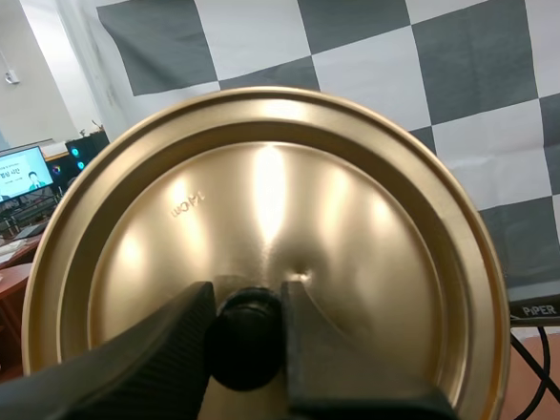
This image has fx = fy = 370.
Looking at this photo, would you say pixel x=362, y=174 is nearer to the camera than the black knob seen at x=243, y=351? No.
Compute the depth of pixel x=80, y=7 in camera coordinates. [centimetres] 58.3 cm.
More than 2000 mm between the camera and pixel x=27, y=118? Yes.
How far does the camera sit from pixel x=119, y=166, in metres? 0.152 m.
